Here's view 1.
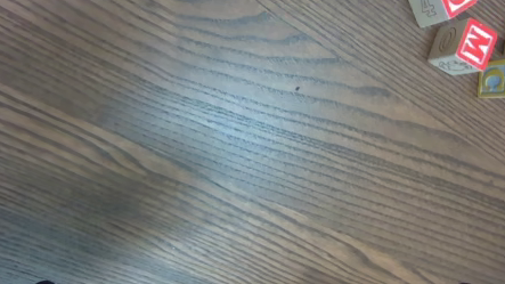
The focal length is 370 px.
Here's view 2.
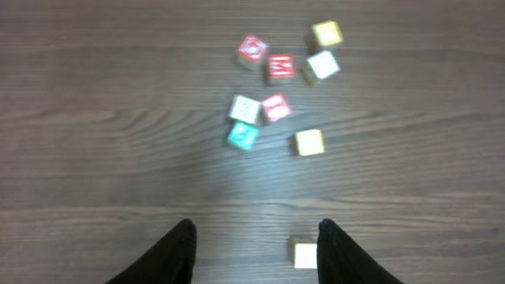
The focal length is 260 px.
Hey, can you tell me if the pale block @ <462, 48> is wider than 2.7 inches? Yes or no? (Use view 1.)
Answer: no
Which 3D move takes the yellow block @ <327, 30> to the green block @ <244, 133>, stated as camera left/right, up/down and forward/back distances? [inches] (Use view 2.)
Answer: left 4.3 inches, down 5.4 inches and back 0.9 inches
